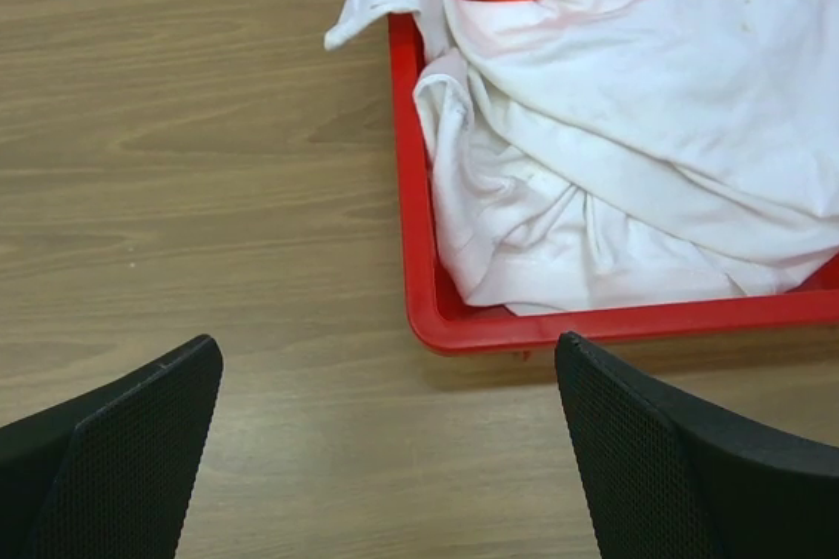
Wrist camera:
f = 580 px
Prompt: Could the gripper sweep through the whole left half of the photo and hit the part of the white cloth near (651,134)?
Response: no

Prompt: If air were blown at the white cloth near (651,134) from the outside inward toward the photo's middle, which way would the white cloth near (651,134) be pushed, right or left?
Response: left

